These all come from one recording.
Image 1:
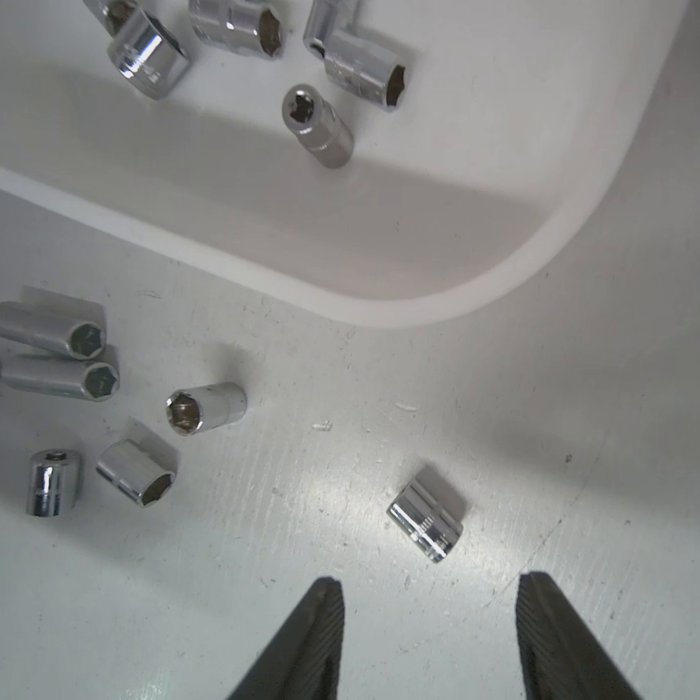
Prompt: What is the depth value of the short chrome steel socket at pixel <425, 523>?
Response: 15.1cm

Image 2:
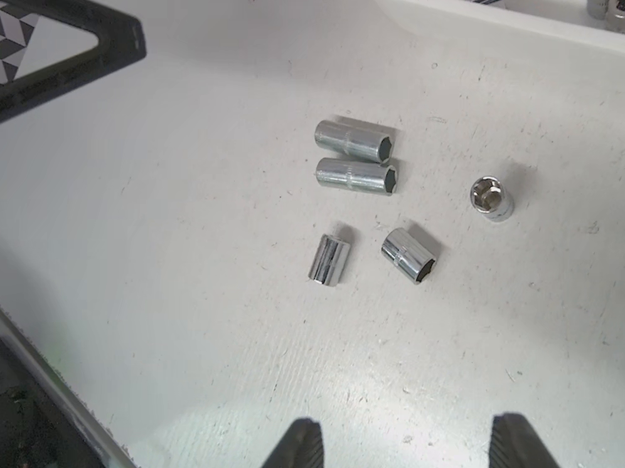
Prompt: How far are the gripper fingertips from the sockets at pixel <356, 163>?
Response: 16.0cm

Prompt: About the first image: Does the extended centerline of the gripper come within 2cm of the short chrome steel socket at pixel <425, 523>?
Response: No

